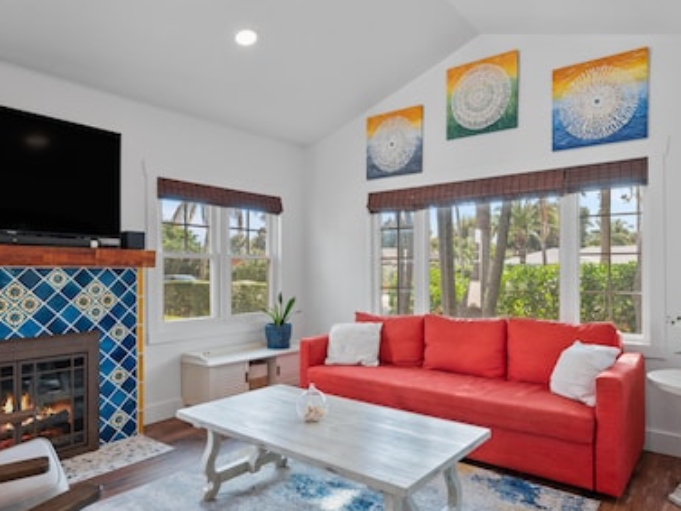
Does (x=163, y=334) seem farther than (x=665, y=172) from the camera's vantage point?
Yes

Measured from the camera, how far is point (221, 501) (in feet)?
8.59

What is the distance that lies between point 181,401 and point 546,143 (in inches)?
140

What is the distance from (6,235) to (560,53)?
3.94 m

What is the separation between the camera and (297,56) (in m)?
3.89

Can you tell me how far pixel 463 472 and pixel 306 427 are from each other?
114cm

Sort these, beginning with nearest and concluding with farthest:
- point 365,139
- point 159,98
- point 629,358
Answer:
point 629,358
point 159,98
point 365,139

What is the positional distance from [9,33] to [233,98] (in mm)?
1575

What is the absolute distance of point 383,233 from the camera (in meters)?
4.86

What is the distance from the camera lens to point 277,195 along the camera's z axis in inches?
201

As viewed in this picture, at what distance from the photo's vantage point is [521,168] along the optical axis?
388 centimetres

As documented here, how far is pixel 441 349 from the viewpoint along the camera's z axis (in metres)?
3.85

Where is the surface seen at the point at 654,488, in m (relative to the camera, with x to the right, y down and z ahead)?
(1.75, 1.30, 2.70)

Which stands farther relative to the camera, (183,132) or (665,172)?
(183,132)

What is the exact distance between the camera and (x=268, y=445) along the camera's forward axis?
2238 mm

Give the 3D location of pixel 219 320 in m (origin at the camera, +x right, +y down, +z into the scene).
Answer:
(-1.10, 0.60, 4.59)

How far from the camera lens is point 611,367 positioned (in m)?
2.85

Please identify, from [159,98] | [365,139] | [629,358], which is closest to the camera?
[629,358]

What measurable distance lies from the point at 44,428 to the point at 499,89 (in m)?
4.08

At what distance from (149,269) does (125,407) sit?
106 centimetres

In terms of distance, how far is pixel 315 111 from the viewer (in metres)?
4.72

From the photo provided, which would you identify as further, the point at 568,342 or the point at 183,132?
the point at 183,132

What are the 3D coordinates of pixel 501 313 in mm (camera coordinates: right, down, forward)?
(1333, 483, 4104)
